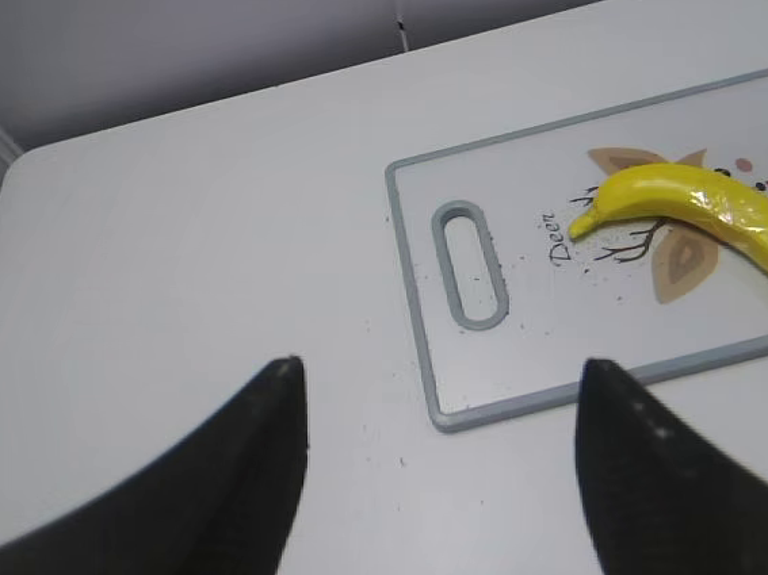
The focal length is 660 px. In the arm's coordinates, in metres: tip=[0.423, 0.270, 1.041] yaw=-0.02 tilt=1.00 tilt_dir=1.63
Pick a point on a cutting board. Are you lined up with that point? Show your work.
Cutting board: pixel (514, 302)
Where the gripper would land if it went straight down: below the picture
Gap right in the picture: about 0.022 m
Gap up in the picture: about 0.183 m
Picture right, in the arm's axes = (cos(yaw), sin(yaw)) = (cos(-0.02), sin(-0.02)) = (1.000, -0.020)
Picture up, in the arm's axes = (-sin(yaw), cos(yaw)) = (0.020, 1.000)
Move = gap right * picture right + gap up * picture up = 0.022 * (1.000, -0.020) + 0.183 * (0.020, 1.000) = (0.026, 0.183) m
Target = tip + move = (0.423, 0.270) + (0.026, 0.183) = (0.449, 0.453) m
Distance to move = sqrt(0.026^2 + 0.183^2) = 0.185 m
Lined up (within 0.02 m)? 0.185 >= 0.02, so no
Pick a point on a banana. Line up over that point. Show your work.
Banana: pixel (703, 198)
Where the gripper would land if it went straight down: below the picture
Gap right in the picture: about 0.148 m
Gap up in the picture: about 0.234 m
Picture right, in the arm's axes = (cos(yaw), sin(yaw)) = (cos(-0.02), sin(-0.02)) = (1.000, -0.020)
Picture up, in the arm's axes = (-sin(yaw), cos(yaw)) = (0.020, 1.000)
Move = gap right * picture right + gap up * picture up = 0.148 * (1.000, -0.020) + 0.234 * (0.020, 1.000) = (0.153, 0.231) m
Target = tip + move = (0.423, 0.270) + (0.153, 0.231) = (0.576, 0.501) m
Distance to move = sqrt(0.153^2 + 0.231^2) = 0.277 m
Already lined up (within 0.02 m)? 0.277 >= 0.02, so no
